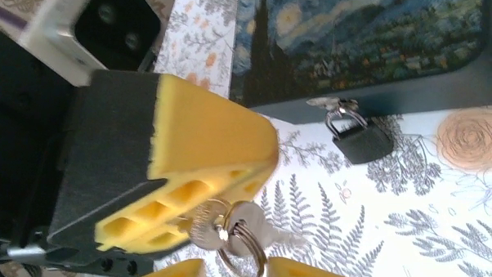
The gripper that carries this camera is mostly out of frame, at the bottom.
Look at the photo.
how far do the fingers have to go forward to get to the dark padlock at [364, 143]
(in centimetres)
=> 13.2
From the wrist camera view, is the dark padlock at [364, 143] on the gripper's left side? Reply YES or NO.
=> NO.
Work out how far left or right the key at [207, 234] is from the claw. (in centimetres)
=> 0.9 to the left
